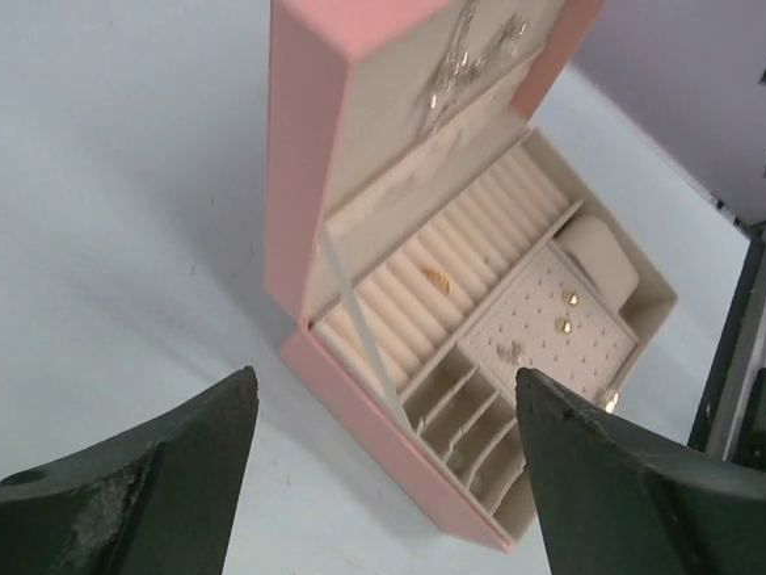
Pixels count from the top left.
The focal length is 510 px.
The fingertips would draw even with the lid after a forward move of forty-four millimetres.
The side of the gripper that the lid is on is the left.
